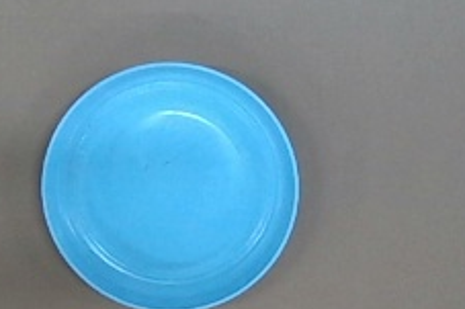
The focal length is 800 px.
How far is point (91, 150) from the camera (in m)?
0.625
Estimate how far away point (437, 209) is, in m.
0.631
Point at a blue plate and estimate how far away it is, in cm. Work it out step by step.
Pixel: (168, 168)
Edge pixels: (41, 188), (298, 188)
Apparent size = 298 − 41 = 257 px
Actual size ≈ 19.7 cm
Distance from the camera = focal length × actual size / apparent size = 800 × 19.7 / 257 = 61.3 cm
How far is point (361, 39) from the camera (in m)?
0.606
